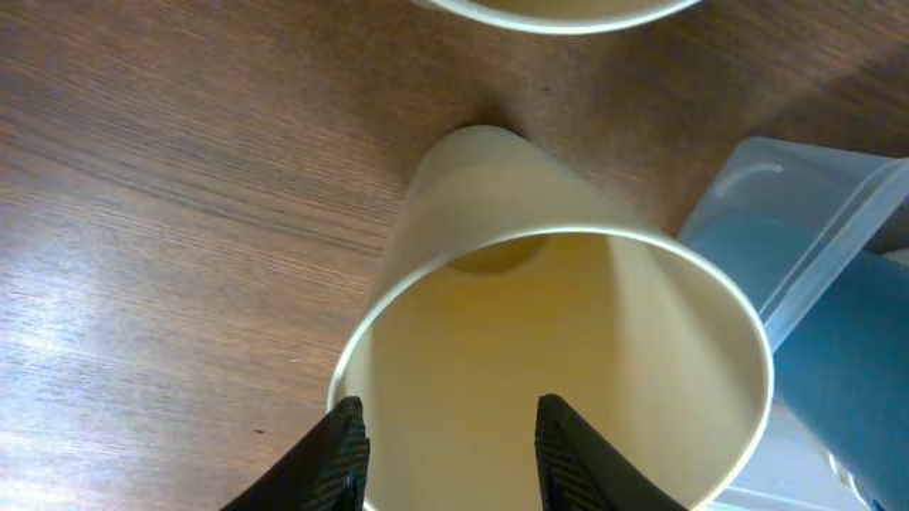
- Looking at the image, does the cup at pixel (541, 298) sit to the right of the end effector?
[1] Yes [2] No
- 1
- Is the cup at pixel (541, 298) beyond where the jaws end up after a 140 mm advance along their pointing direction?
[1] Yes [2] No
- 2
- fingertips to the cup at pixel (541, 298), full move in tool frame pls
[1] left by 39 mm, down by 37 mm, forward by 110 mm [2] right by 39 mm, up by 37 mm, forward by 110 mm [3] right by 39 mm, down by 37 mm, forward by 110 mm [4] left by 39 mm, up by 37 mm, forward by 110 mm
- 3
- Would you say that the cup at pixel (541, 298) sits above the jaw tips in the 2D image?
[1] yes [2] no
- 1
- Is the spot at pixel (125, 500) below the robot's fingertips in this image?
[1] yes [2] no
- 1
